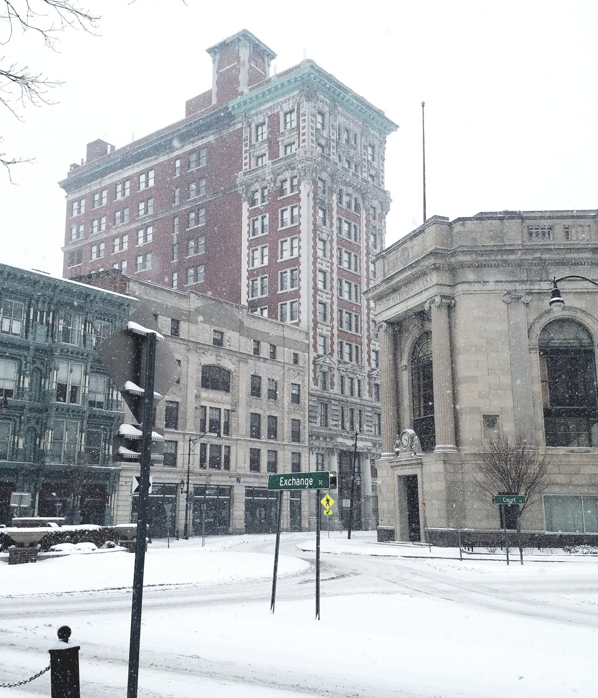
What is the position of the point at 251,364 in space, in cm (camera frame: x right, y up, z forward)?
(-438, -148, 6669)

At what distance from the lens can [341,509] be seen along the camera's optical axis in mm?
72562

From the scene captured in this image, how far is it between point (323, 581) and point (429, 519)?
22.3 metres

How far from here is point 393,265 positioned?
171ft

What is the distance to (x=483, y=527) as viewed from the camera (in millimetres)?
42812

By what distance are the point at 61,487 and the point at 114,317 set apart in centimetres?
1300

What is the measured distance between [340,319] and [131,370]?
229ft

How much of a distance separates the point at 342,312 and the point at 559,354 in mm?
34374

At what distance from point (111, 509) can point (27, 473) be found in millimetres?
7170

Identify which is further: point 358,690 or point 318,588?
point 318,588

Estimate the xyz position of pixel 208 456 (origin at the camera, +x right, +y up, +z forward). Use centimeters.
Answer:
(-769, -915, 6112)

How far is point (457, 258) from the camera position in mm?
45406

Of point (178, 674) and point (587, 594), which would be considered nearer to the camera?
point (178, 674)

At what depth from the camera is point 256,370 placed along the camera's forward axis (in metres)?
67.1

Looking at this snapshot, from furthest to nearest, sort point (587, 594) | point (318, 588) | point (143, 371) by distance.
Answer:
point (587, 594)
point (318, 588)
point (143, 371)

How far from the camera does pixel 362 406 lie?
76.9 meters

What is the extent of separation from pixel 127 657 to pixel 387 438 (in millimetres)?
42322

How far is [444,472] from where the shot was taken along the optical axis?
1726 inches

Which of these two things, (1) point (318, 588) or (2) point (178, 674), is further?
(1) point (318, 588)

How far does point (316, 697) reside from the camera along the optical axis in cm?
862

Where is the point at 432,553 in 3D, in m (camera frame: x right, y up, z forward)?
(7.17, -11.00, 38.56)

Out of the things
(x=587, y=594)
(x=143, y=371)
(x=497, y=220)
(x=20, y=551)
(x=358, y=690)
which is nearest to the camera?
(x=143, y=371)

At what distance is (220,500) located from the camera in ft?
202
